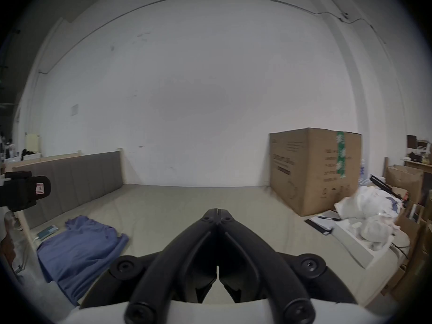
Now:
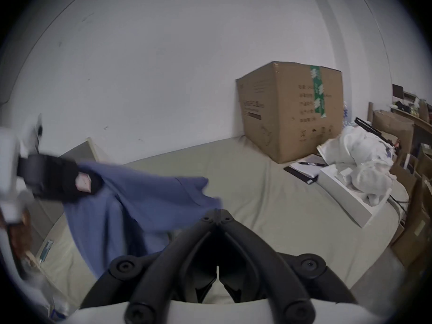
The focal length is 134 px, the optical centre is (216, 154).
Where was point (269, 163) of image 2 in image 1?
[292, 214]
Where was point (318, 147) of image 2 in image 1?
[336, 204]
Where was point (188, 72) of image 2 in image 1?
[230, 118]
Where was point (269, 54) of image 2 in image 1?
[301, 113]
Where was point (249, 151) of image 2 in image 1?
[274, 202]
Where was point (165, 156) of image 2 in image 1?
[192, 190]
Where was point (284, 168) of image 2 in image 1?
[305, 221]
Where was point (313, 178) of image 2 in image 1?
[329, 230]
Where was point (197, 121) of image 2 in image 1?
[229, 165]
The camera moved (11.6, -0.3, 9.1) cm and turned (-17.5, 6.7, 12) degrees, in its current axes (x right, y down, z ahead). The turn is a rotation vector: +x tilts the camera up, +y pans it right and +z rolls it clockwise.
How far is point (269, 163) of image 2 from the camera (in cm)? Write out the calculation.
Match in image 1: (292, 214)
Lens distortion: too large to triangulate
Depth ~ 65.7 cm
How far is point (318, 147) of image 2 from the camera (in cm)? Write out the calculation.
Match in image 1: (336, 204)
Lens distortion: too large to triangulate
Depth ~ 49.3 cm
